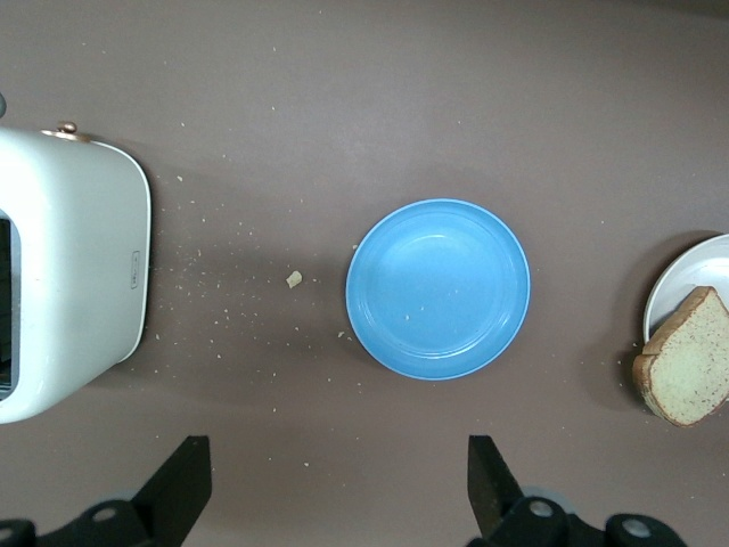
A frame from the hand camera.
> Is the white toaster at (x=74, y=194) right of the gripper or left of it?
Left.
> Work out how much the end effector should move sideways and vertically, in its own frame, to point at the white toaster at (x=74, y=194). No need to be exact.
Left 209 millimeters / up 110 millimeters.
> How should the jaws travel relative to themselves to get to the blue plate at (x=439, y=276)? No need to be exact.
Right 87 millimeters / up 36 millimeters / forward 324 millimeters.
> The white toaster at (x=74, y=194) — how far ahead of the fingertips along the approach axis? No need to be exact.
172 millimeters.
